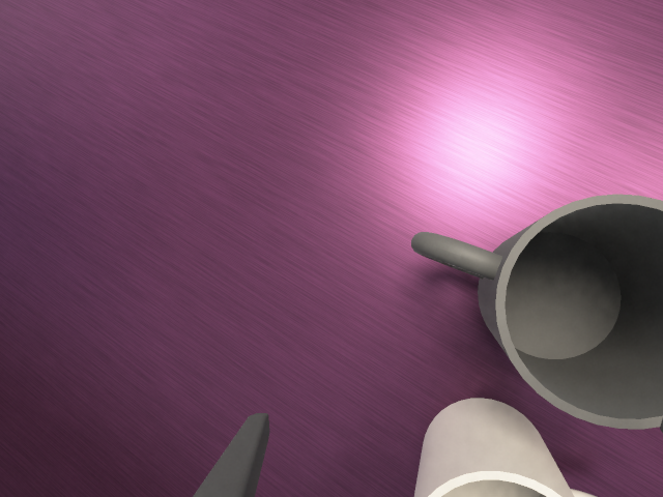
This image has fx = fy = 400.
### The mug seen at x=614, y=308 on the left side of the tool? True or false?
false

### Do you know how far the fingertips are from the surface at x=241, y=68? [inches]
10.2 inches

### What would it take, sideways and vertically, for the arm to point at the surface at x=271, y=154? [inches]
left by 3.0 inches, then up by 1.8 inches

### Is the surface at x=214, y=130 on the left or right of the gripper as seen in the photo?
left

